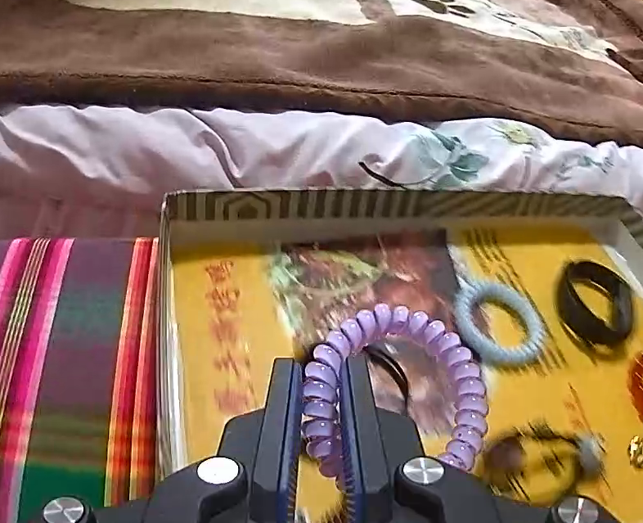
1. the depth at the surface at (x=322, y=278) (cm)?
27.2 centimetres
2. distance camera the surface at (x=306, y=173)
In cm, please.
45.0 centimetres
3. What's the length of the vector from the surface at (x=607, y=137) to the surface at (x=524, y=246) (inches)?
17.4 inches
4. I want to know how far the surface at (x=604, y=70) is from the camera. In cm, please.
84.5 centimetres
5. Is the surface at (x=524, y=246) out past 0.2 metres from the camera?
yes
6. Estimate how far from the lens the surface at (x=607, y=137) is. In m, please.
0.626 metres
